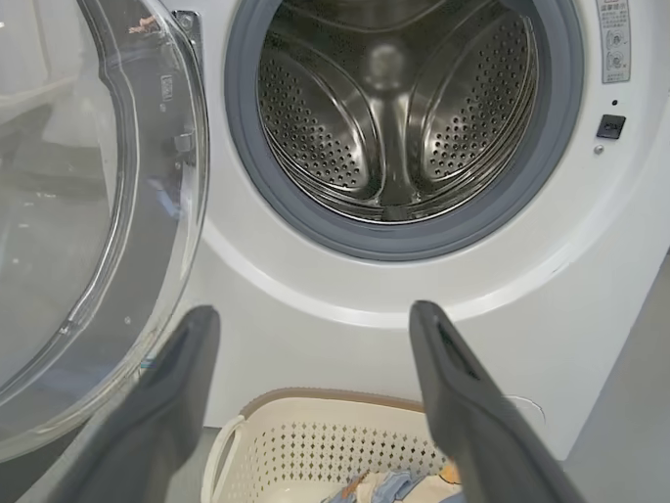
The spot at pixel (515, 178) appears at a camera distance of 47.1 centimeters.
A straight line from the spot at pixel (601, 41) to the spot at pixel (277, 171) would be 31.3 centimeters long.
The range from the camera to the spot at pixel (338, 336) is 55.4 centimeters.
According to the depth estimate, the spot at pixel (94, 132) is 33.1 centimeters from the camera.
